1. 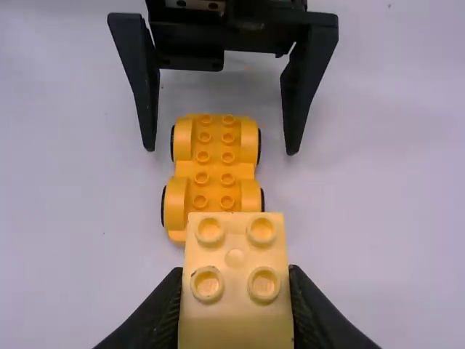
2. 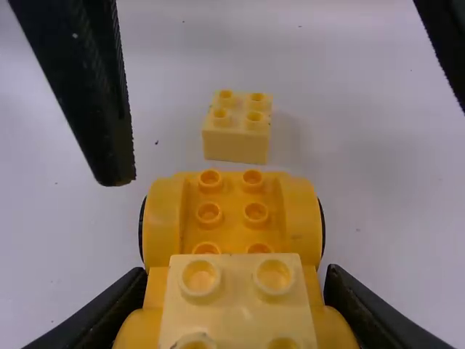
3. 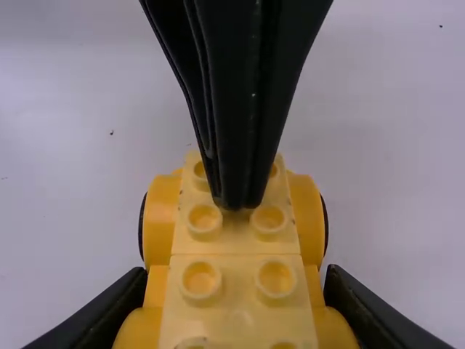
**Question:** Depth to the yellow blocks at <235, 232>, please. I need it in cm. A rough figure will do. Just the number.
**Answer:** 7

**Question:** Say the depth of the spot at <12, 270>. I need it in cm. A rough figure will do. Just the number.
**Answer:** 11

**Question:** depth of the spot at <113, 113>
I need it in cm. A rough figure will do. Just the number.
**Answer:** 17

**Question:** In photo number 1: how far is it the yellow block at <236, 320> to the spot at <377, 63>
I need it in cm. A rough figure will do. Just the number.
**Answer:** 29

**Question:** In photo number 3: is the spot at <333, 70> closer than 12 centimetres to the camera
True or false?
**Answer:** False

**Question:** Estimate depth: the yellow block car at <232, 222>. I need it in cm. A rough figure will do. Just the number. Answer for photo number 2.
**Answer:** 10

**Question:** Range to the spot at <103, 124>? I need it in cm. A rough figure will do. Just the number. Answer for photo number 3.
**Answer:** 16

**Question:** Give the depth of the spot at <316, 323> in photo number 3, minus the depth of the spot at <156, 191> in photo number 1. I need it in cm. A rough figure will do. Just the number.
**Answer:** -13

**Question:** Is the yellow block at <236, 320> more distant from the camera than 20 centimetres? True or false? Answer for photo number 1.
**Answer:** False

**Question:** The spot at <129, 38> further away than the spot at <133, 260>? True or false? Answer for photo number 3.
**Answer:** True

